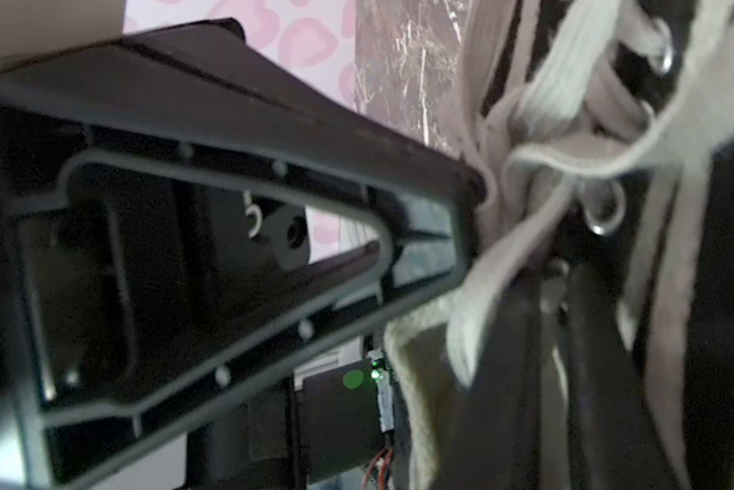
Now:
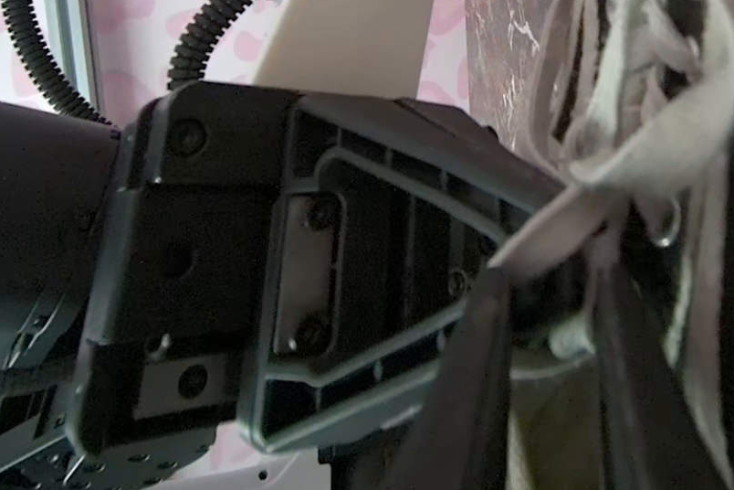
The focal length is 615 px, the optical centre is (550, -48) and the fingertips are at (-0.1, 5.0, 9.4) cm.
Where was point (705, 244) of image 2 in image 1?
[674, 245]
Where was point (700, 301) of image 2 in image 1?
[667, 303]
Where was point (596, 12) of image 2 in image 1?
out of view
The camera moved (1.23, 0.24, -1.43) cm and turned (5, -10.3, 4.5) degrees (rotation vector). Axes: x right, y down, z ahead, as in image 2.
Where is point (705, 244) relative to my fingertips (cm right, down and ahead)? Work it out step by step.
Same point in image 1: (674, 245)
Lens distortion: small
Without the rotation = (674, 245) rotated by (-5, 10.3, -4.5) degrees = (832, 318)
Parallax in x = 832 - 705 = 127 px
Pixels from centre = 832 - 550 = 282 px
Depth = (focal length * move right - pixels from centre * move ahead) / parallax = (615 * 1.23 - 282 * (-1.43)) / 127 = (756.45 - (-403.26)) / 127 = 1159.71 / 127 = 9.1 cm
Right of the camera: about 2.3 cm
Down from the camera: about 4.1 cm
Offset = (right, down, depth) - fingertips = (2.3, 4.1, 9.1) - (-0.1, 5.0, 9.4) = (2.4, -0.9, -0.3) cm
Between the fingers? maybe
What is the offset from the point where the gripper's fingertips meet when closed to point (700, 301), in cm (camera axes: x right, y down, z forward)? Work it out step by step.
Same point in image 1: (667, 303)
Lens distortion: small
Without the rotation = (667, 303) rotated by (-5, 10.3, -4.5) degrees = (831, 386)
Parallax in x = 831 - 700 = 131 px
Pixels from centre = 831 - 550 = 281 px
Depth = (focal length * move right - pixels from centre * move ahead) / parallax = (615 * 1.23 - 281 * (-1.43)) / 131 = (756.45 - (-401.83)) / 131 = 1158.28 / 131 = 8.8 cm
Right of the camera: about 2.2 cm
Down from the camera: about 4.7 cm
Offset = (right, down, depth) - fingertips = (2.2, 4.7, 8.8) - (-0.1, 5.0, 9.4) = (2.3, -0.3, -0.6) cm
Between the fingers? maybe
